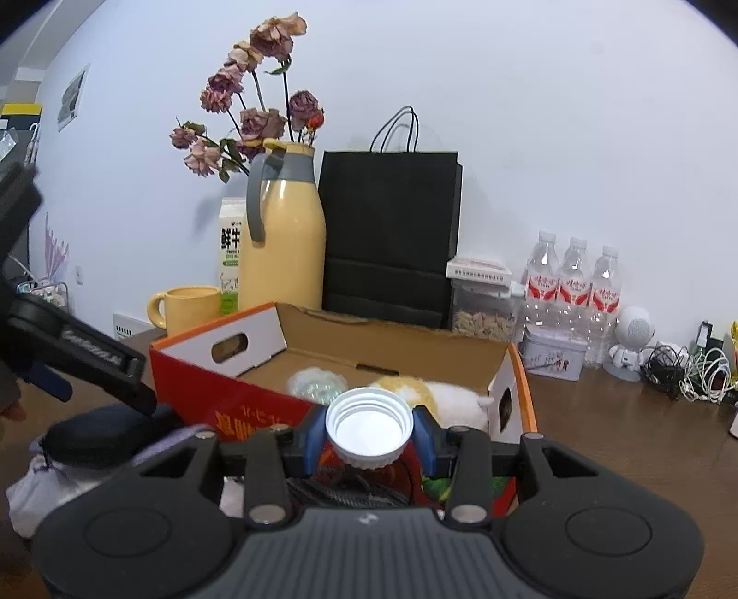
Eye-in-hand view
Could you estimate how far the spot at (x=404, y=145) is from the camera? Around 60.7 centimetres.
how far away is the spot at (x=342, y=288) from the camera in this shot Around 60.4 centimetres.
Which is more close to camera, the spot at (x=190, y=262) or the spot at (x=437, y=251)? The spot at (x=437, y=251).
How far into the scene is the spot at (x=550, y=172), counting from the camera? Around 52.5 centimetres.
